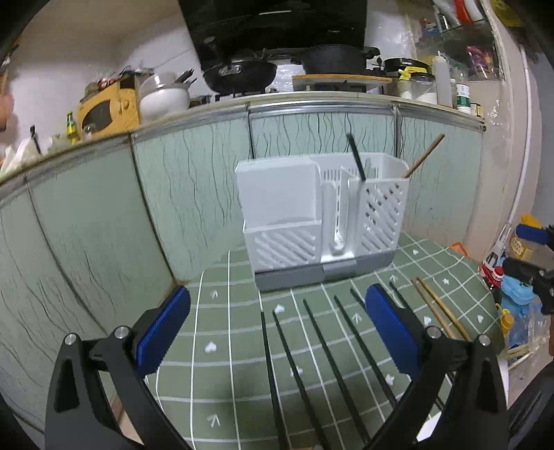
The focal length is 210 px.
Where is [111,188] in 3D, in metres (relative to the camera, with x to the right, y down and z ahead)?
(-0.541, -0.134, 0.532)

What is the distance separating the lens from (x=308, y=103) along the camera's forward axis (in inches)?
20.72

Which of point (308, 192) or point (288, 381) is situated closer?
point (288, 381)

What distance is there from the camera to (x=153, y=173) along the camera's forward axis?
2.151 ft

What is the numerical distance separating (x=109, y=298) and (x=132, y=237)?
243mm

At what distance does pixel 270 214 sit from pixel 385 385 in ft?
0.853

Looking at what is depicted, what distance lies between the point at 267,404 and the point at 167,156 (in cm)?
72.4

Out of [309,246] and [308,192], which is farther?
[309,246]

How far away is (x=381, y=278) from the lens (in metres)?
0.317

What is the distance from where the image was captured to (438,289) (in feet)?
0.885

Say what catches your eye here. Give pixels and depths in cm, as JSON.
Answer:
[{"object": "green checked cloth", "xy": [242, 329], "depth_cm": 26.0}, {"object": "white slotted utensil holder", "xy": [322, 214], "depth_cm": 27.7}, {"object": "black wok", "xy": [239, 71], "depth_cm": 62.7}]

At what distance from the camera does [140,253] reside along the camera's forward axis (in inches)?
26.83

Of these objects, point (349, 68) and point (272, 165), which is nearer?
point (272, 165)

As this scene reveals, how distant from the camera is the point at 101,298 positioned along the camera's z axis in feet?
1.491

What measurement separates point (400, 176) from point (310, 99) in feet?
1.299

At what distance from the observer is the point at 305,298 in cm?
29.9

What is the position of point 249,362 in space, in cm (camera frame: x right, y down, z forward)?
(-3.2, 15.7, 21.5)

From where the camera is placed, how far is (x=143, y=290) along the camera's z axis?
26.56 inches
